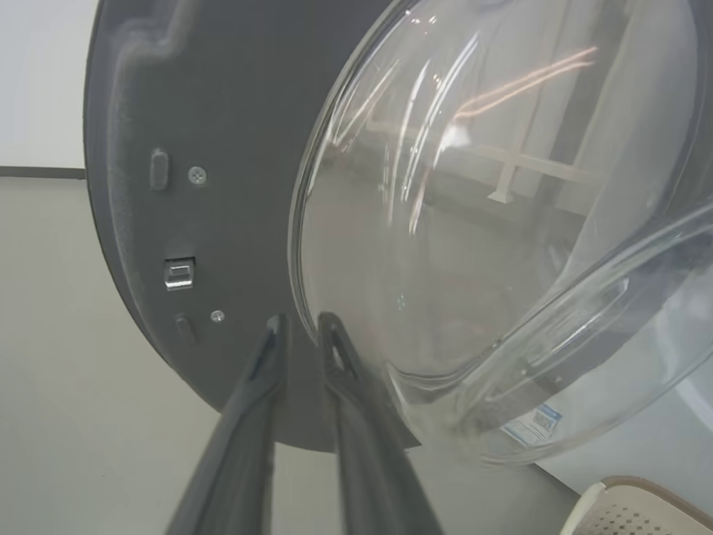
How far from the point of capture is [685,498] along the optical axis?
0.446 m

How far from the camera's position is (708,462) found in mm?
431

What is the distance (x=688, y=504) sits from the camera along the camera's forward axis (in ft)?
1.455

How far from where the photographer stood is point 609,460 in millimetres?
509

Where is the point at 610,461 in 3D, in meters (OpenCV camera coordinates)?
(0.330, 0.253, 0.509)

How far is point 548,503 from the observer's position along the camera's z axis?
1.750 feet

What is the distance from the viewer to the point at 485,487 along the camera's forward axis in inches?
21.36

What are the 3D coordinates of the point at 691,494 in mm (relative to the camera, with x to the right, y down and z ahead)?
(383, 260, 444)

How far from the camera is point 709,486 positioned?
435 millimetres

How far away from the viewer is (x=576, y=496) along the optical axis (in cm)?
54.6

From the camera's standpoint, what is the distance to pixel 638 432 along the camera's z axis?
1.554 feet
